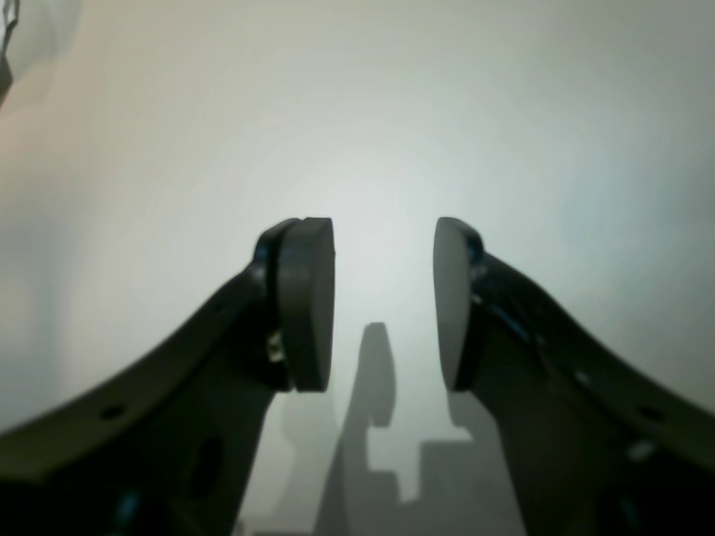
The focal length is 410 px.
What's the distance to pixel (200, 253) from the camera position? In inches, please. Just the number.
8.5
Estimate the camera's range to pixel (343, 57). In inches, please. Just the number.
8.9
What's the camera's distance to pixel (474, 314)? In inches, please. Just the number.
3.2
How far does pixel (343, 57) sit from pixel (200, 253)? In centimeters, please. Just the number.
13.0
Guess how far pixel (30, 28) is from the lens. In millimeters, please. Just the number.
256
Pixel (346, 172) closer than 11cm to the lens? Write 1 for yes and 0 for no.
0
